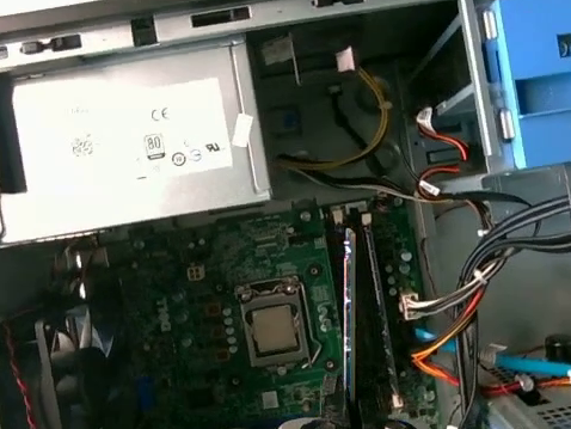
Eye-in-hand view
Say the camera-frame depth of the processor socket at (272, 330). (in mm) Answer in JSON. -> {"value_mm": 368}
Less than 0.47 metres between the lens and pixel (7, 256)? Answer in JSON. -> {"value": true}
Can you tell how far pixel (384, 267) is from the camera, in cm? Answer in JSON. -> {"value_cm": 36.2}
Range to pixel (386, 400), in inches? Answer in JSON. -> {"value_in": 14.1}
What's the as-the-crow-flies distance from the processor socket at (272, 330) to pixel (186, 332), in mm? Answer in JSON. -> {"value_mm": 68}
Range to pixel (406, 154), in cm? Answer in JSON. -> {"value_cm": 37.6}
